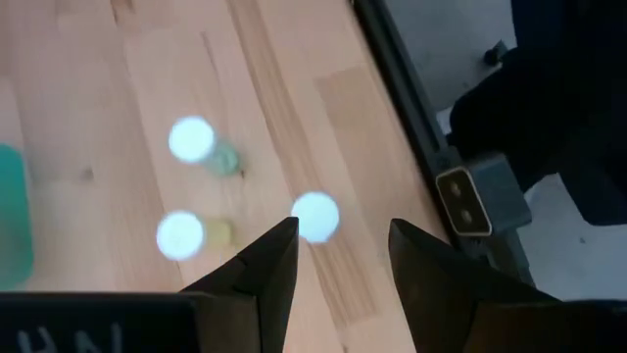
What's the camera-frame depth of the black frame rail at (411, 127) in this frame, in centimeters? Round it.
Approx. 24 centimeters.
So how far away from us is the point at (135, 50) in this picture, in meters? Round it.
Approx. 0.27 meters.
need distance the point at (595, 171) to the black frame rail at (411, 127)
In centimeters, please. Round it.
Approx. 44 centimeters.
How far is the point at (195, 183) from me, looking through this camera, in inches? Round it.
Approx. 10 inches.
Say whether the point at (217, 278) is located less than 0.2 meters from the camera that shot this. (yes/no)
Yes.
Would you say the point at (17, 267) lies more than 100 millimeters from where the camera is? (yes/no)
Yes.
